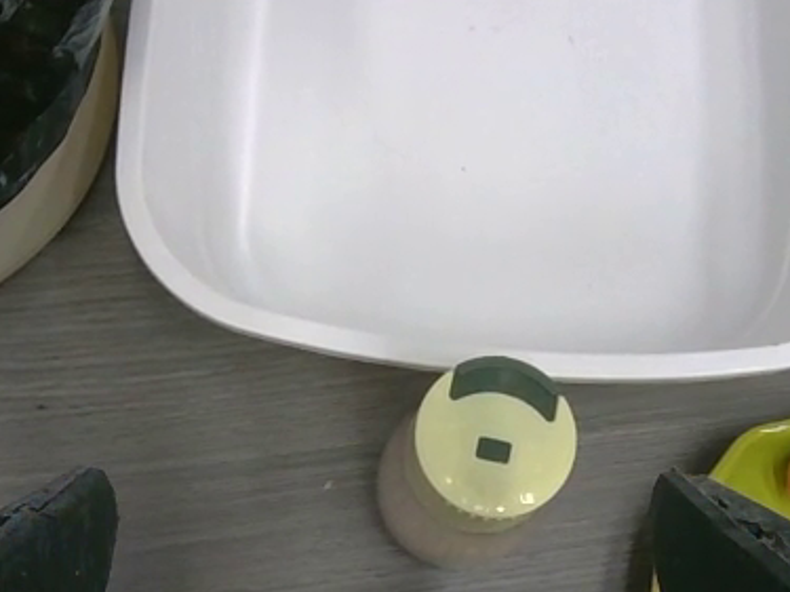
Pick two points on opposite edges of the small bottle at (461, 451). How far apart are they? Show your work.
True size ~ 4.4 cm
Opposite edges: (411, 413), (537, 509)
Size in the image = sqrt((537 - 411)**2 + (509 - 413)**2) = 158 px
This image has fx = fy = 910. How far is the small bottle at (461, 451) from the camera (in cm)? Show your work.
Depth = focal length * true size / size in the image = 910 * 4.4 / 158 = 25.3 cm
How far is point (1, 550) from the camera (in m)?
0.104
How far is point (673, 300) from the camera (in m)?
0.386
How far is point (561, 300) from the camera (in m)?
0.382
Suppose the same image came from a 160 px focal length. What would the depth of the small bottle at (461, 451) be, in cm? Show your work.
Depth = focal length * true size / size in the image = 160 * 4.4 / 158 = 4.5 cm
